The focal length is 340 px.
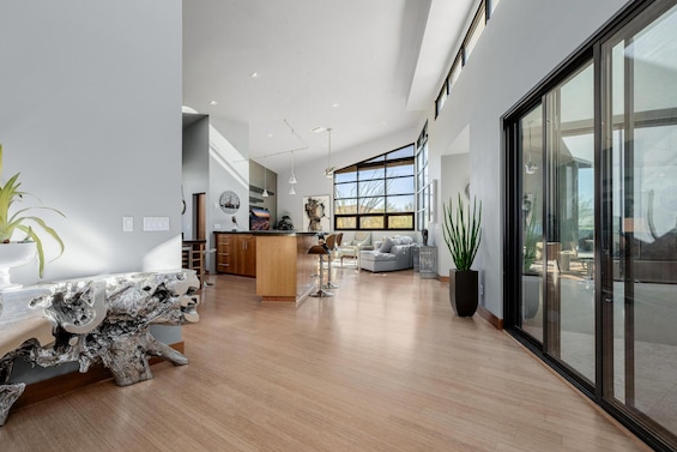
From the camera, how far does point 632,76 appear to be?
68.7 inches

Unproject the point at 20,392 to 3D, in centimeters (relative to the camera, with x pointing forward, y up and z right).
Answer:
(179, -89, -170)

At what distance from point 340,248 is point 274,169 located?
16.4 feet

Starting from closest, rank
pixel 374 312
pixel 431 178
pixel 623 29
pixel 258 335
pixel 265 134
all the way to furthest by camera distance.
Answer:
pixel 623 29 → pixel 258 335 → pixel 374 312 → pixel 431 178 → pixel 265 134

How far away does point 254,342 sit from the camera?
120 inches

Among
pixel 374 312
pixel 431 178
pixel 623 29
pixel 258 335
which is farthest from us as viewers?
pixel 431 178

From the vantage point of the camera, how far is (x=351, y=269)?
8822 mm

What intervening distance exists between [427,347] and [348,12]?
4232 millimetres

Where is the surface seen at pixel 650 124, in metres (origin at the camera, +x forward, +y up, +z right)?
(1.64, 0.49, 1.52)

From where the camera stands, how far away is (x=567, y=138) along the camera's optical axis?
2.40m

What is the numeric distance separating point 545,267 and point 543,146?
3.19 feet

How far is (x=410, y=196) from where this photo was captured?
34.5 feet

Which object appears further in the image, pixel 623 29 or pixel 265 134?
pixel 265 134

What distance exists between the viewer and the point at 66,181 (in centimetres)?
218

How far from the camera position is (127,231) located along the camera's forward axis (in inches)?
97.0

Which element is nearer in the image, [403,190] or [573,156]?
[573,156]

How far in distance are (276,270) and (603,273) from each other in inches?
147

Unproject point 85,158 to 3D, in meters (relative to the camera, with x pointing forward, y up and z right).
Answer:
(2.26, 0.45, -1.68)

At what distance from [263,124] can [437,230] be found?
4.98 meters

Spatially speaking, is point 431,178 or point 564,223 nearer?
point 564,223

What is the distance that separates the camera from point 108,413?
1.87m

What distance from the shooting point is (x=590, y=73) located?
213 cm

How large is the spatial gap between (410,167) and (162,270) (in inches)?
357
